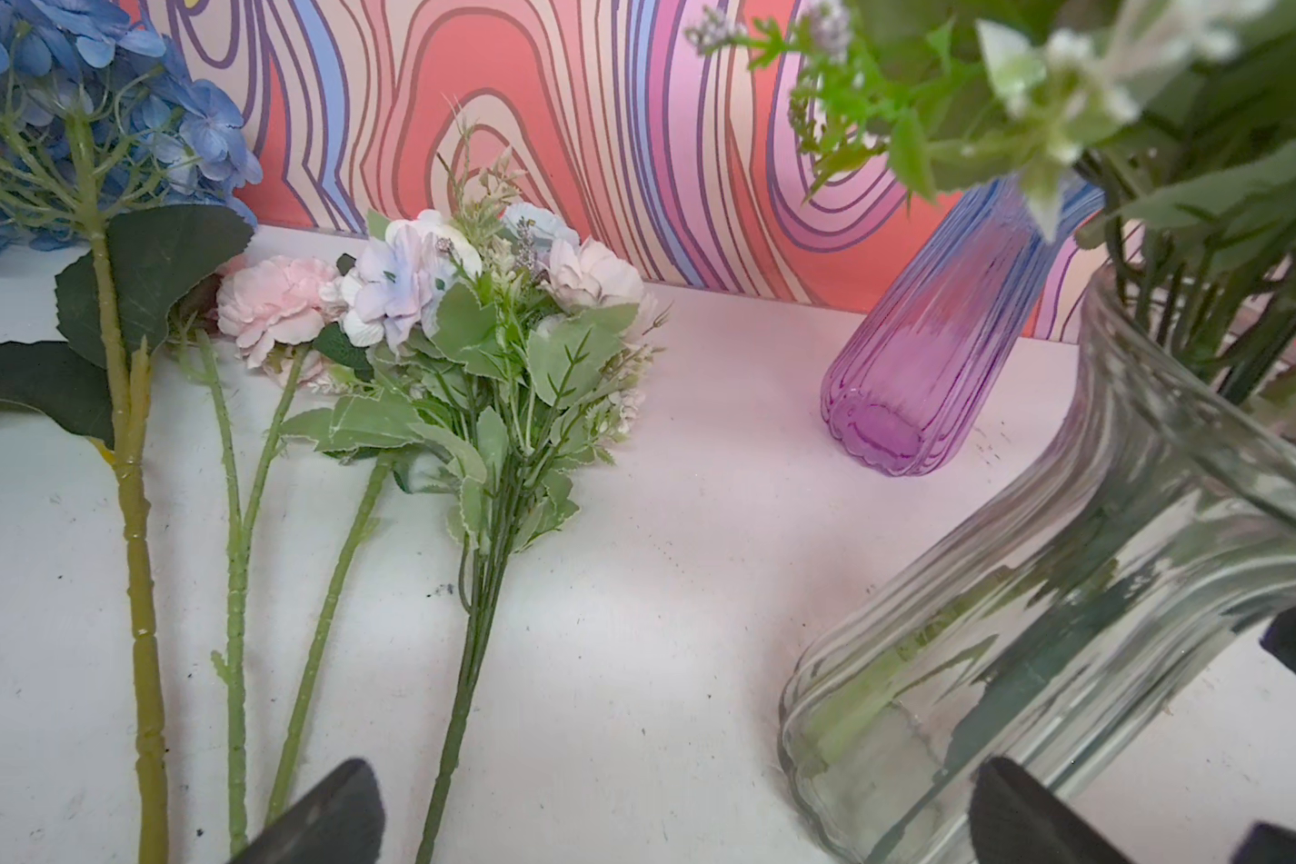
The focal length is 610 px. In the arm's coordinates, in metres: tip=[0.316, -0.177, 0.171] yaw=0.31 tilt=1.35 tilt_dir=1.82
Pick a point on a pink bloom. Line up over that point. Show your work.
Pink bloom: at (272, 298)
Where the gripper would land: below the picture
Offset right in the picture ~ -0.187 m
Offset up in the picture ~ 0.259 m
Picture right, in the arm's axes = (cos(yaw), sin(yaw)) = (cos(0.31), sin(0.31)) = (0.952, 0.305)
Picture up, in the arm's axes = (-sin(yaw), cos(yaw)) = (-0.305, 0.952)
Move = offset right * picture right + offset up * picture up = -0.187 * (0.952, 0.305) + 0.259 * (-0.305, 0.952) = (-0.257, 0.190) m
Target = tip + move = (0.316, -0.177) + (-0.257, 0.190) = (0.059, 0.013) m
Length of the move = sqrt((-0.257)**2 + 0.190**2) = 0.320 m
Lined up to begin with (within 0.02 m)? 0.320 >= 0.02, so no
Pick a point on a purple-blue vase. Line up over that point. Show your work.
Purple-blue vase: at (908, 382)
Where the gripper would land: below the picture
Offset right in the picture ~ 0.188 m
Offset up in the picture ~ 0.296 m
Picture right, in the arm's axes = (cos(yaw), sin(yaw)) = (cos(0.31), sin(0.31)) = (0.952, 0.305)
Picture up, in the arm's axes = (-sin(yaw), cos(yaw)) = (-0.305, 0.952)
Move = offset right * picture right + offset up * picture up = 0.188 * (0.952, 0.305) + 0.296 * (-0.305, 0.952) = (0.089, 0.339) m
Target = tip + move = (0.316, -0.177) + (0.089, 0.339) = (0.405, 0.162) m
Length of the move = sqrt(0.089**2 + 0.339**2) = 0.350 m
Lined up to begin with (within 0.02 m)? 0.350 >= 0.02, so no
